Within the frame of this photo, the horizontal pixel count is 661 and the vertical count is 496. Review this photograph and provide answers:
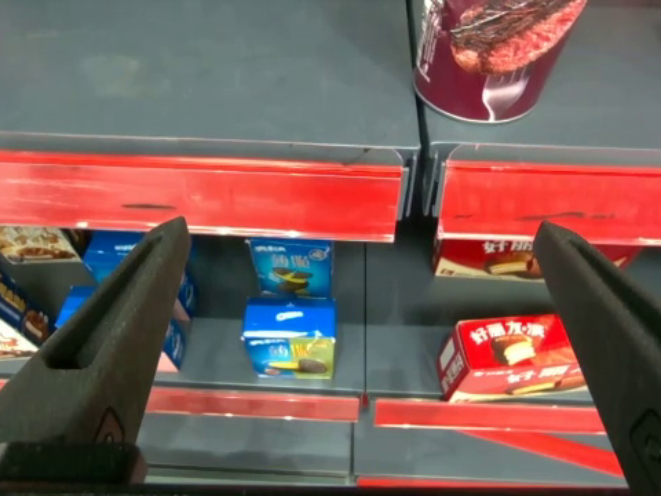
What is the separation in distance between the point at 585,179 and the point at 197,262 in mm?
511

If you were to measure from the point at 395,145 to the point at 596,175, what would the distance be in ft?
0.304

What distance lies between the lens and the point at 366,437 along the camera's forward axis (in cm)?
62.9

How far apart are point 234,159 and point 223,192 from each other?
0.057 feet

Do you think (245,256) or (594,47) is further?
(245,256)

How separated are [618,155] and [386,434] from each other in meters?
0.510

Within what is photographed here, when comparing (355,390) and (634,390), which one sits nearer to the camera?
(634,390)

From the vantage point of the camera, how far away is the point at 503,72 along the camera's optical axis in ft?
0.630

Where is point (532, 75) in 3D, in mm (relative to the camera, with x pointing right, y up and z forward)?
(88, 76, 196)

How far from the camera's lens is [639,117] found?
0.215 metres

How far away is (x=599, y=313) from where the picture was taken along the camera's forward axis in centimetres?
9.4

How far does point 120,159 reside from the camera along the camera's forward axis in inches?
8.56

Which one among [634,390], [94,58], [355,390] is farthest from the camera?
[355,390]

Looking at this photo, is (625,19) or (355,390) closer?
(625,19)

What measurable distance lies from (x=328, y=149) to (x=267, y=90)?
53 millimetres

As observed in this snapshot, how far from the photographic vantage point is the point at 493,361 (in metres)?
0.446

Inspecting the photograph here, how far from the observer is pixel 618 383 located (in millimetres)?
88

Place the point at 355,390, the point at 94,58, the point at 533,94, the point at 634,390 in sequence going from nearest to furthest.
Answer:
the point at 634,390 → the point at 533,94 → the point at 94,58 → the point at 355,390

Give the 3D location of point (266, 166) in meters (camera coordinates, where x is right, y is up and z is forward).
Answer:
(-0.031, 0.039, 0.215)

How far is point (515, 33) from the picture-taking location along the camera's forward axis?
179 mm

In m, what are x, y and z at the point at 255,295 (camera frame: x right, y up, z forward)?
(-0.099, -0.062, 0.589)

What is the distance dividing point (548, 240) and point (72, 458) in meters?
0.112

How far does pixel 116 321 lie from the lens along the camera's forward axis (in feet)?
0.282
